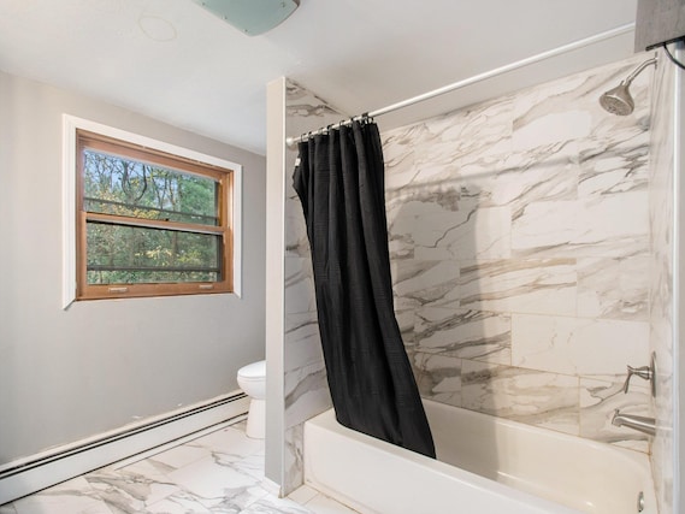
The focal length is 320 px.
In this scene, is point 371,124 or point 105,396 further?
point 105,396

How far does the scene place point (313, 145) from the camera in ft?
5.18

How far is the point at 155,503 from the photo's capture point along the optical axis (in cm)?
158

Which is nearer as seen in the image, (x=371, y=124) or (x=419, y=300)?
(x=371, y=124)

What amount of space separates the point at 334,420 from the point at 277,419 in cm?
30

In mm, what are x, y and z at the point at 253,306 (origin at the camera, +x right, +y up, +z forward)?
(-775, -432, 2791)

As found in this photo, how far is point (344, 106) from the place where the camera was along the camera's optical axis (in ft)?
6.60

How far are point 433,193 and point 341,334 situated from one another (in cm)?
114

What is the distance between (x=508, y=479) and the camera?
1.65 m

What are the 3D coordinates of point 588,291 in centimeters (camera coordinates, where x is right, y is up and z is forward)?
(121, -17, 156)

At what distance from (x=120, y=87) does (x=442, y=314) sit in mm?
2317

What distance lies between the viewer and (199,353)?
242 cm

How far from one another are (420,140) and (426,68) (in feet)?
1.88

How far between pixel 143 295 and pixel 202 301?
41 centimetres

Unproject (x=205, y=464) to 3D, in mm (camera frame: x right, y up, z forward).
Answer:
(-825, -1248, 1928)

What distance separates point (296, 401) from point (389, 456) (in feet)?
1.77

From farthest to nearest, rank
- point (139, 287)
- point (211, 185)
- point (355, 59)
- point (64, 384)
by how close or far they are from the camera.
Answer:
1. point (211, 185)
2. point (139, 287)
3. point (64, 384)
4. point (355, 59)

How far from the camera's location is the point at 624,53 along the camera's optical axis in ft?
4.81

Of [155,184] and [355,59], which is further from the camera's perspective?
[155,184]

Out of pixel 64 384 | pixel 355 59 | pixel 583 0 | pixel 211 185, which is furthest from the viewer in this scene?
pixel 211 185

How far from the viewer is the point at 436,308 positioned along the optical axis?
2.05 m

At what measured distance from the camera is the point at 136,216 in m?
2.21

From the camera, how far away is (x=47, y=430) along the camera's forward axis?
1757mm
